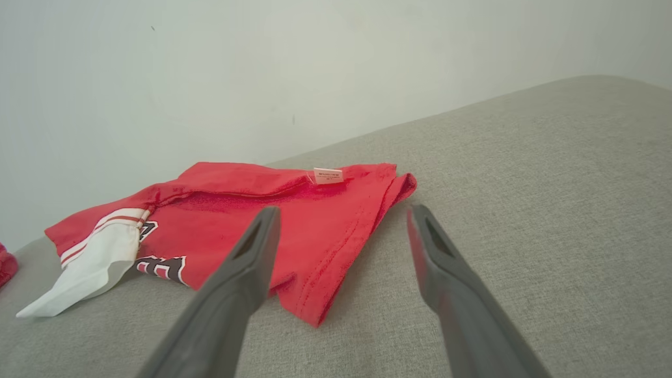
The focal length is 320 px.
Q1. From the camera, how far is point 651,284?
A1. 158 mm.

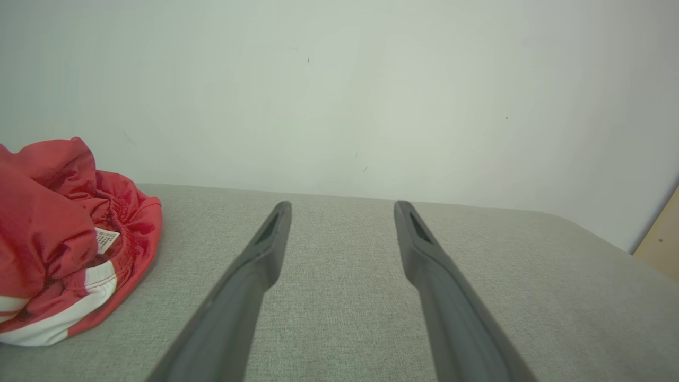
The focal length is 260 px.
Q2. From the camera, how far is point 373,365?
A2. 196 mm.

